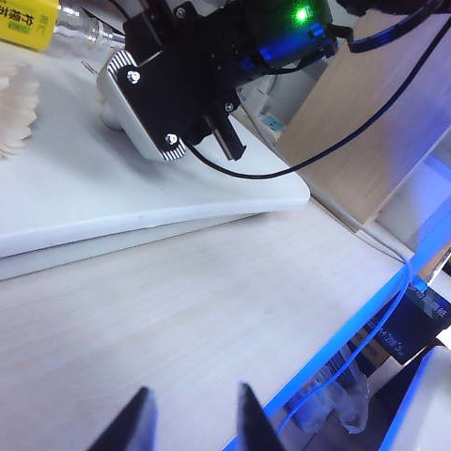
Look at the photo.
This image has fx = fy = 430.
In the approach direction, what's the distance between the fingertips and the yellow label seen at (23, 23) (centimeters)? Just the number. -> 36.9
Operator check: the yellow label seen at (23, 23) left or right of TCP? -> left
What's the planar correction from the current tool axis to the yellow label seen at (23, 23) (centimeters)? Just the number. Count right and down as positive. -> -19.3, -5.2
